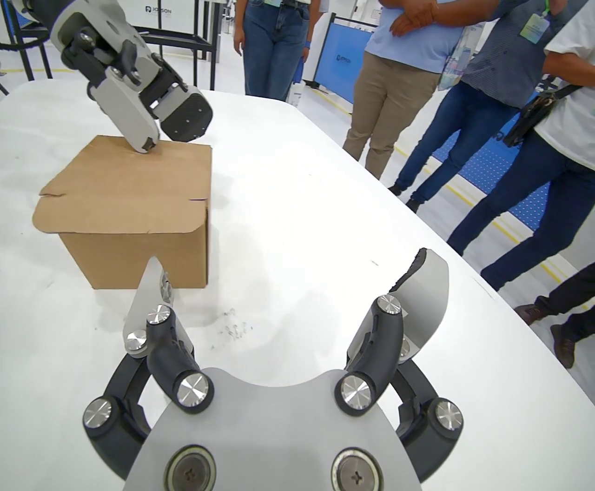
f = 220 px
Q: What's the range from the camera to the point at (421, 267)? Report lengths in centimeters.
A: 7.9
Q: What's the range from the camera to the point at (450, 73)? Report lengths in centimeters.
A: 88.5
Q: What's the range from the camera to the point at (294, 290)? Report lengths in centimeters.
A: 19.7
